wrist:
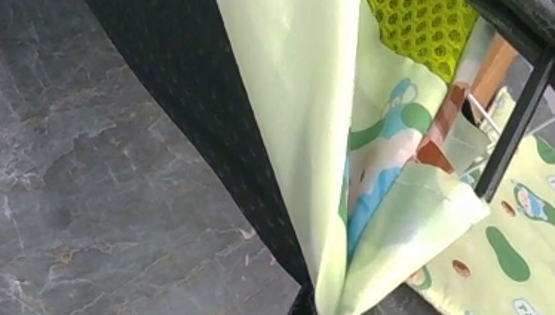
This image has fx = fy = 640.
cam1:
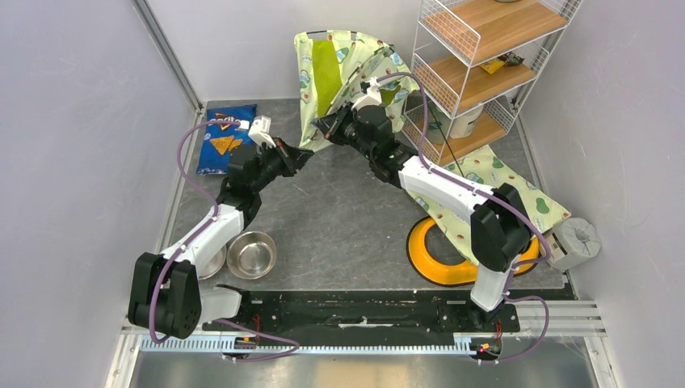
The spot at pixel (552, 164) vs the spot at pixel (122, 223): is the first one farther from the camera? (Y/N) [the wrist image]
Y
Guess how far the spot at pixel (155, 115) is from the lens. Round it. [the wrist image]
42cm
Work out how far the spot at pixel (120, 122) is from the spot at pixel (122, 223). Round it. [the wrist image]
7cm
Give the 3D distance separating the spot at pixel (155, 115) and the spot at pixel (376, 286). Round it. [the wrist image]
32cm
